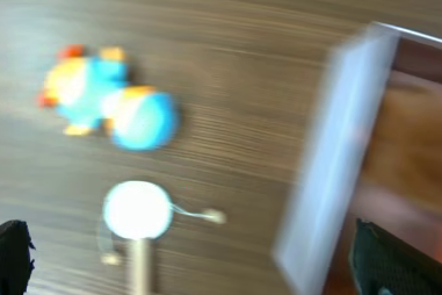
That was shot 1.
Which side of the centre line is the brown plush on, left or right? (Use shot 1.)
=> Right.
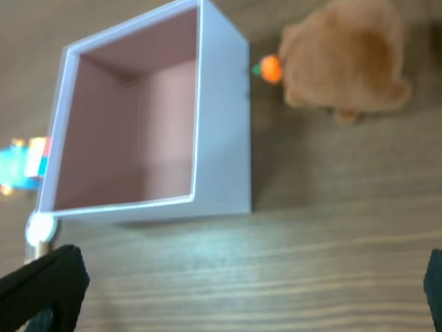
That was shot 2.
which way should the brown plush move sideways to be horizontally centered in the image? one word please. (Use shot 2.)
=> Left.
